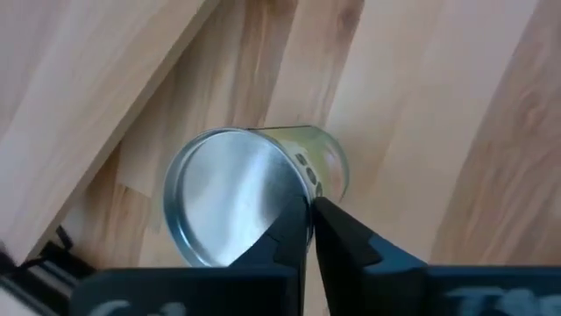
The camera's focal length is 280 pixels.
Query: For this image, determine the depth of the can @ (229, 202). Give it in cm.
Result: 13.0 cm
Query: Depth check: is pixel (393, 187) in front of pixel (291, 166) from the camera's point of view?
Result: no
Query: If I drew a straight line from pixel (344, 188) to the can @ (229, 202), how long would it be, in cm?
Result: 9.0 cm
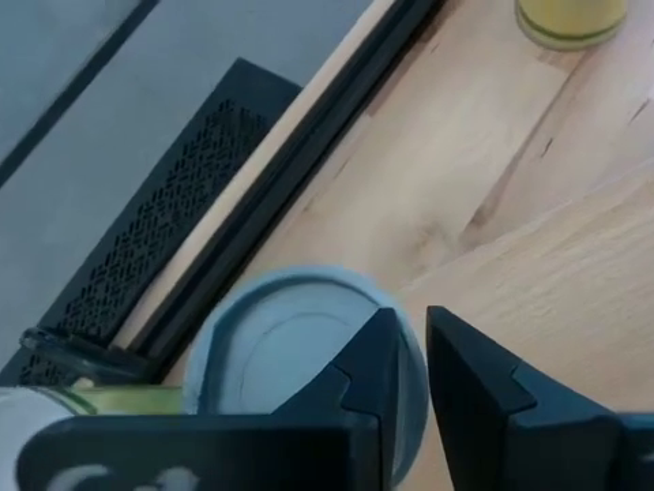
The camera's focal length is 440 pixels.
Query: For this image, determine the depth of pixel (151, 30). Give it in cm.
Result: 157.8 cm
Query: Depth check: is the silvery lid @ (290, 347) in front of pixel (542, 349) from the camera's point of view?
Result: yes
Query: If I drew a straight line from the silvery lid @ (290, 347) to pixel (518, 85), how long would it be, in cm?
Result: 22.7 cm
